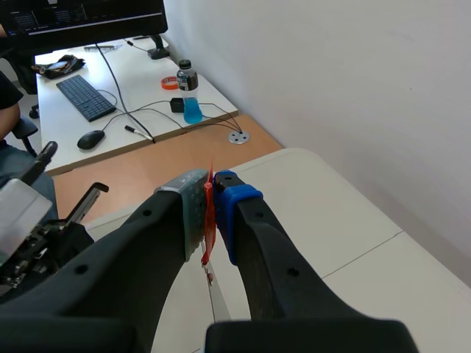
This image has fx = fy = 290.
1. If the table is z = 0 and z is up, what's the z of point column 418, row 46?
Around 0.212 meters.
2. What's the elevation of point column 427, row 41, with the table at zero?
Around 0.224 meters.
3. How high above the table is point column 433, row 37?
Around 0.231 meters.
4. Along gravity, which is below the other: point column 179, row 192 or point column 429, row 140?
Point column 429, row 140.
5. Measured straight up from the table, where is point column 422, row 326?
Around 0.000 meters.
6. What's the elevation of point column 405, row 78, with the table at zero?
Around 0.157 meters.
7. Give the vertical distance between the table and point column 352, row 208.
Around 0.000 meters.
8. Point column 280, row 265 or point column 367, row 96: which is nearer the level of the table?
Point column 367, row 96.
